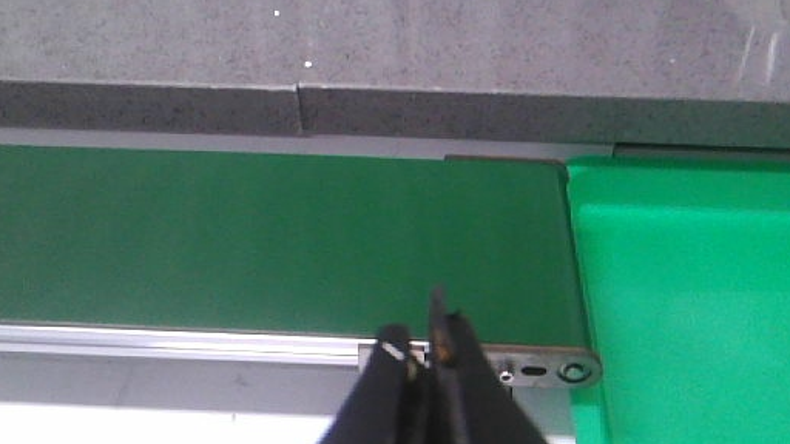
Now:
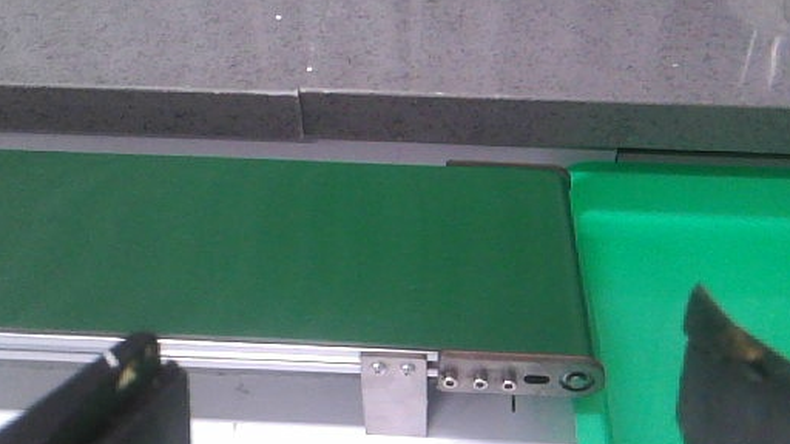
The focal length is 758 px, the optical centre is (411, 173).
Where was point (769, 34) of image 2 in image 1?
[766, 30]
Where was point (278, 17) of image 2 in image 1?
[276, 13]
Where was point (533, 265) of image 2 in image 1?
[530, 258]
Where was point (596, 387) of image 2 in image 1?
[593, 378]
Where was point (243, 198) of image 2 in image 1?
[241, 191]
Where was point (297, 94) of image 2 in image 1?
[295, 89]
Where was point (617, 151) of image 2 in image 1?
[615, 146]
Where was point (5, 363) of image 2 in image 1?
[3, 355]
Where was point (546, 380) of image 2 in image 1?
[544, 371]
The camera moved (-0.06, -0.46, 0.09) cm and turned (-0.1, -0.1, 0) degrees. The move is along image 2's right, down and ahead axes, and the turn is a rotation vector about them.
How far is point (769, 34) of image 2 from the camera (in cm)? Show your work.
Match in image 1: (766, 30)
Lens distortion: small
Corrected for the turn = (766, 30) rotated by (0.1, 0.1, 0) degrees = (768, 29)
Disparity in y = 29 - 34 = -5 px, too small to triangulate
Estimated depth ≈ 58.7 cm
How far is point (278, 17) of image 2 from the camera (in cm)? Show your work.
Match in image 1: (276, 13)
Lens distortion: small
Corrected for the turn = (276, 13) rotated by (0.1, 0.1, 0) degrees = (277, 12)
Disparity in y = 12 - 17 = -5 px, too small to triangulate
Estimated depth ≈ 61.0 cm
